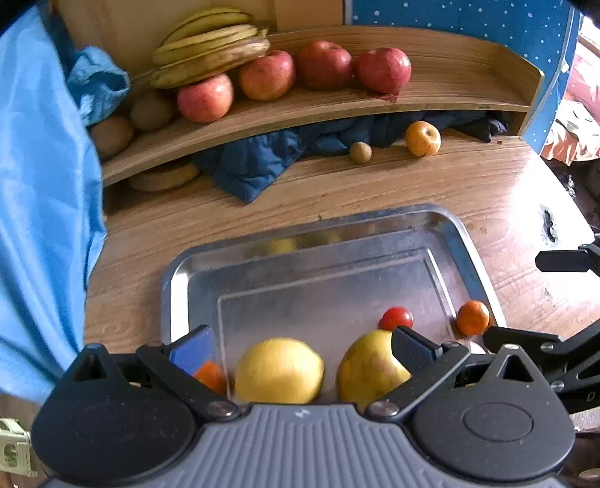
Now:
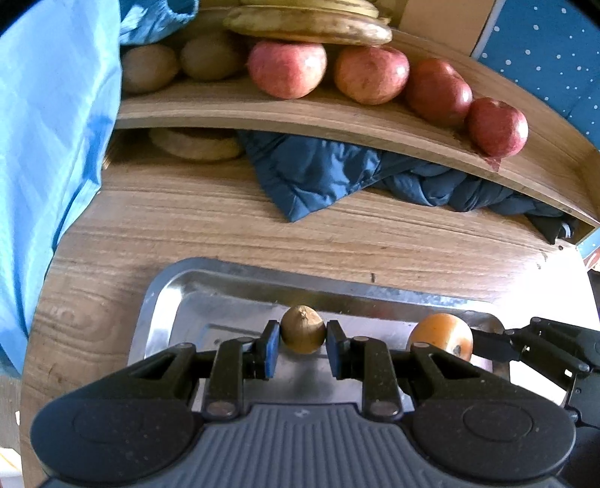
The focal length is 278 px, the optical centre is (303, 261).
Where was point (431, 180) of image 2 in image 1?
[346, 132]
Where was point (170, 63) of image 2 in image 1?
[125, 127]
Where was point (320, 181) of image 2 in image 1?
[258, 167]
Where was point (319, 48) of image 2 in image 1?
[221, 77]
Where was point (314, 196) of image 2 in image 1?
[258, 179]
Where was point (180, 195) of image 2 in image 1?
[167, 215]
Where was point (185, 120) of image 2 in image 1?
[151, 162]
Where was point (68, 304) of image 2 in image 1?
[108, 320]
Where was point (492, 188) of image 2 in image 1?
[401, 117]
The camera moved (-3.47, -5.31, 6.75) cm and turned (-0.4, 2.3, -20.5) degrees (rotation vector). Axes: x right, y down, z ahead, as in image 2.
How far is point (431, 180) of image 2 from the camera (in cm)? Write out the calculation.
In image 1: (346, 132)
Lens distortion: too large to triangulate
Depth ≈ 24.8 cm
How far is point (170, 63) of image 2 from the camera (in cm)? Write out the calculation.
In image 1: (125, 127)
Lens distortion: too large to triangulate
Depth ≈ 17.9 cm
